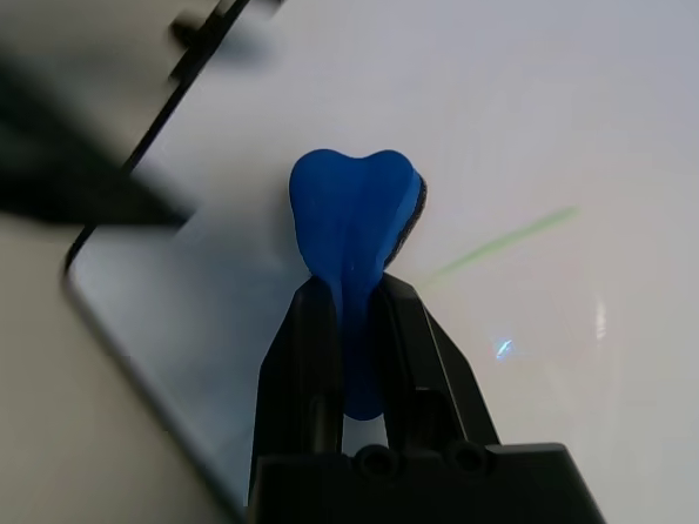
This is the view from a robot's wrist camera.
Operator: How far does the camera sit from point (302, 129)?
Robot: about 181mm
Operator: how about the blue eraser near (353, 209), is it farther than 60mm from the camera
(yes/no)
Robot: yes
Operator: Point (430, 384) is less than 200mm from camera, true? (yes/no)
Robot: yes
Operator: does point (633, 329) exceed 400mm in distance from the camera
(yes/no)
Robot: no
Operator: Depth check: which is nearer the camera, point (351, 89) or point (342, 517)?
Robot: point (342, 517)
